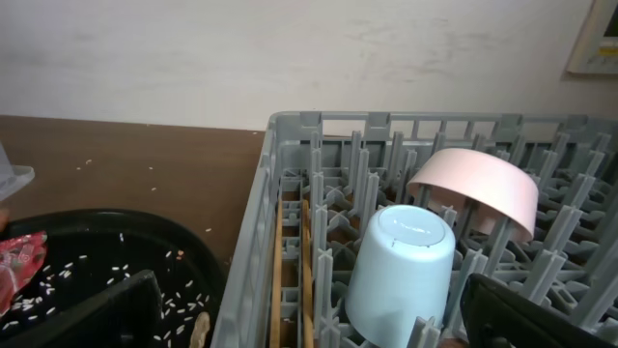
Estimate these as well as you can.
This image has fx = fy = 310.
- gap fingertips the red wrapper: 38.1 cm
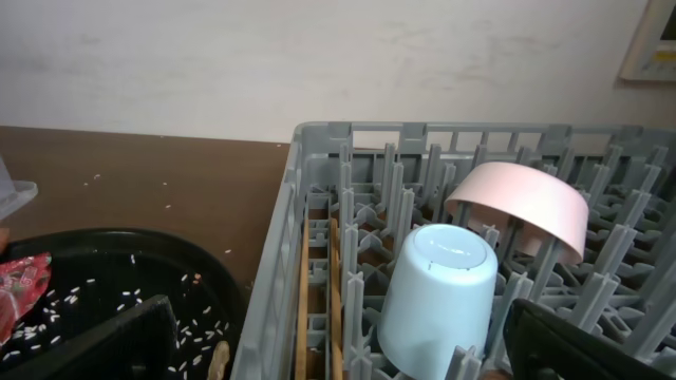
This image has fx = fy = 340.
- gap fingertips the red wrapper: 38.1 cm
